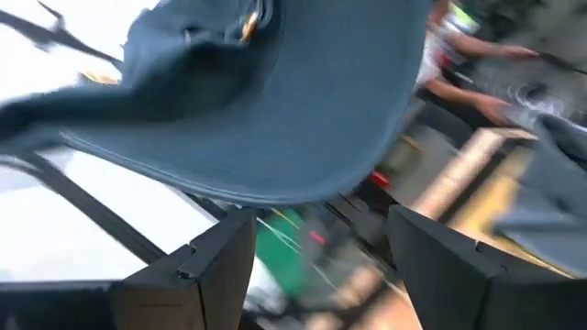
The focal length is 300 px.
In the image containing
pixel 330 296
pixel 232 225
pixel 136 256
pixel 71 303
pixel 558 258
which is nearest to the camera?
pixel 71 303

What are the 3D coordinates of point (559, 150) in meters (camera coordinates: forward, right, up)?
(0.376, 0.333, 0.019)

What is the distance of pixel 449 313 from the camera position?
7.1cm

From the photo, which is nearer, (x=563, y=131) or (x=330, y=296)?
(x=563, y=131)

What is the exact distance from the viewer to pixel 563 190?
1.274 feet

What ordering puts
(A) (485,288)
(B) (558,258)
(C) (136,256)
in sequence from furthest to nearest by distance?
(C) (136,256)
(B) (558,258)
(A) (485,288)

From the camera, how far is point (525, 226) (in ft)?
1.303

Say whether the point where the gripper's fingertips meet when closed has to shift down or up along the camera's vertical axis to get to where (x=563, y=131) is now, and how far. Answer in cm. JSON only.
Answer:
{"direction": "up", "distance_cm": 6.2}

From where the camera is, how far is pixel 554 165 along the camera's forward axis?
0.390 m

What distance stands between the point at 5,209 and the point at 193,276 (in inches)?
31.34

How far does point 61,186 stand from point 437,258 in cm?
80.3

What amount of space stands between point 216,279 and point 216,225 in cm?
2.2

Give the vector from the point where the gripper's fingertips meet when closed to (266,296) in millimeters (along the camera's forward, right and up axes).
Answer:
(626, -91, -306)

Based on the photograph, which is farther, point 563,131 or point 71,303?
point 563,131

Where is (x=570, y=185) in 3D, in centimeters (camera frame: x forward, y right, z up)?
(37.9, 35.0, -2.5)

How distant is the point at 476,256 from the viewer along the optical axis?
66 mm

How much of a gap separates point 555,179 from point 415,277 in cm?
44.5

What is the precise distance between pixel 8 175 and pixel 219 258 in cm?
82.4

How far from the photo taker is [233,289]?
78mm

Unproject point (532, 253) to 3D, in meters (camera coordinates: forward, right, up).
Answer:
(0.375, 0.298, -0.112)

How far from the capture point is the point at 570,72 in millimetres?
1496

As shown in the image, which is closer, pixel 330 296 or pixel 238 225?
pixel 238 225

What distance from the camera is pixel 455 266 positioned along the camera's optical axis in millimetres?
68

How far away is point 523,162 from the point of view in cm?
45.6

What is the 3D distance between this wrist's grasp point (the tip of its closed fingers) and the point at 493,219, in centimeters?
42.7

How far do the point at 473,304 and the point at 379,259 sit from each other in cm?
69.5

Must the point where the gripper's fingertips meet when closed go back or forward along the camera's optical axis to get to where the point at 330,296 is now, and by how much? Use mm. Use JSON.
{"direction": "forward", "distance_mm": 624}
